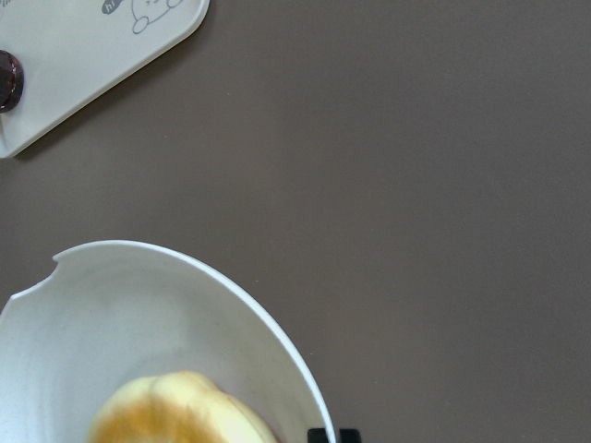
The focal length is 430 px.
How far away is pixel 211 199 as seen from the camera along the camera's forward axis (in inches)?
12.69

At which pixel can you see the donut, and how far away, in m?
(174, 410), 0.175 m

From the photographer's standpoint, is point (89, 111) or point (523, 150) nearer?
point (523, 150)

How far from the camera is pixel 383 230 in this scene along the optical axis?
26.5 centimetres

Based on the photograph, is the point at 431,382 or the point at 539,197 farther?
the point at 431,382

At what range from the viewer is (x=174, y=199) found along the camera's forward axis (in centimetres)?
33.8

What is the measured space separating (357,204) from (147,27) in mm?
235

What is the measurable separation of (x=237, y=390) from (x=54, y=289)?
4.01 inches

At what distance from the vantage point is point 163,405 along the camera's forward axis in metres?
0.18

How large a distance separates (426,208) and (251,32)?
0.18m

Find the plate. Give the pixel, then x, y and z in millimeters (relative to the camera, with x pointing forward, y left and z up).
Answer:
(138,295), at (200, 74, -35)

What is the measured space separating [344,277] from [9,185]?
1.207 ft

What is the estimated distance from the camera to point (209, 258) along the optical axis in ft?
1.06

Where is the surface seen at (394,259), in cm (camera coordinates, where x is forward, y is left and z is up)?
(26.1, -6.0, -2.4)

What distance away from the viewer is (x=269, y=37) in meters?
0.30

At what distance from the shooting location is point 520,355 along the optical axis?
0.753ft

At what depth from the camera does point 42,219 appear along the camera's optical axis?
0.41m

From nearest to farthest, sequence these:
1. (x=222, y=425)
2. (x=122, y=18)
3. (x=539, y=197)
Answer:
(x=222, y=425), (x=539, y=197), (x=122, y=18)

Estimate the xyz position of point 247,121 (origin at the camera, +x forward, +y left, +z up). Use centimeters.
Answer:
(31.0, 3.5, 7.2)
